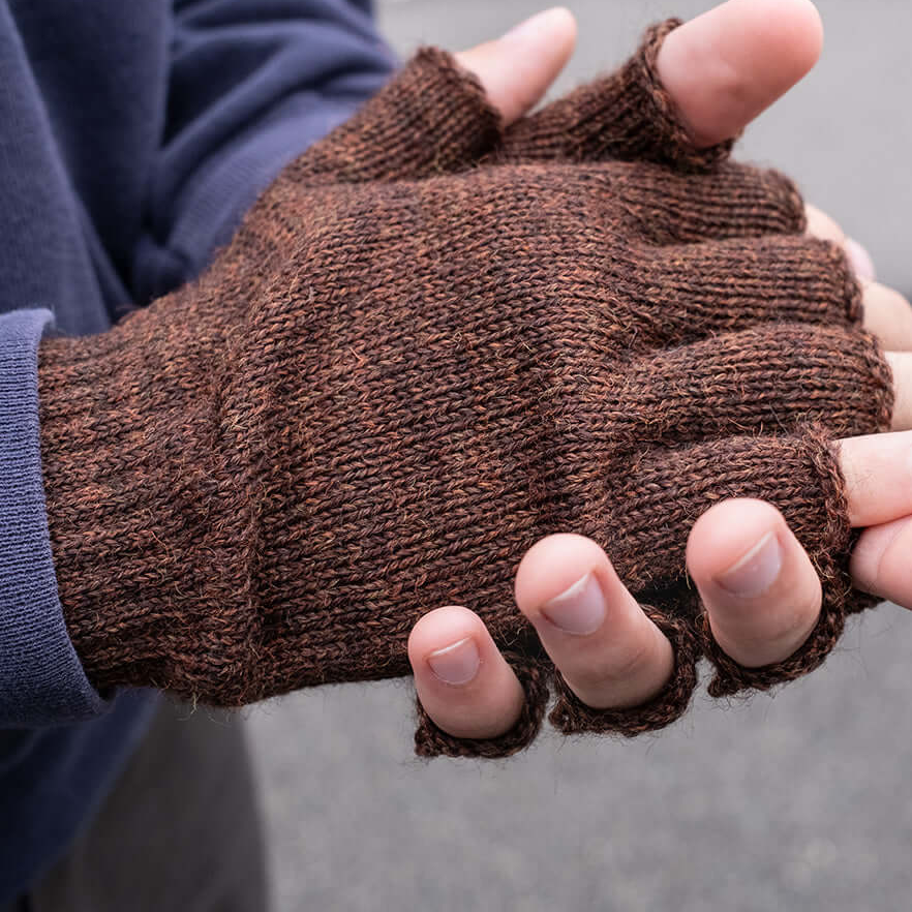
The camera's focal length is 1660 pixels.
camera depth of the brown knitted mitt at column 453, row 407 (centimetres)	30.9
